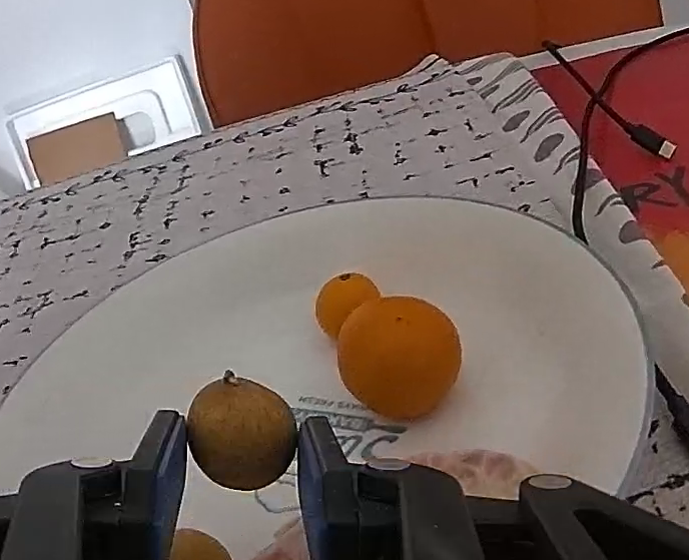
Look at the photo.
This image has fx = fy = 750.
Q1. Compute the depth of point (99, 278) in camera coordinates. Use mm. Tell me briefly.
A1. 372 mm, roughly.

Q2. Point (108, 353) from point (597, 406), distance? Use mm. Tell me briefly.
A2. approx 174 mm

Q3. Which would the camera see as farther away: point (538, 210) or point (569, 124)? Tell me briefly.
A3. Looks like point (569, 124).

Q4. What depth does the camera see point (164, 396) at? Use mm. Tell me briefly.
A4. The camera is 268 mm from point (164, 396).

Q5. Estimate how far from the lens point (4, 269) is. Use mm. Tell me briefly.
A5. Point (4, 269) sits about 423 mm away.

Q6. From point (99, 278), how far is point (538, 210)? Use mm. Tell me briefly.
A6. My estimate is 220 mm.

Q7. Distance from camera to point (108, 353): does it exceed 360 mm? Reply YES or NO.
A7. NO.

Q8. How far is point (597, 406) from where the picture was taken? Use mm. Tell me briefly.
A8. I'd say 187 mm.

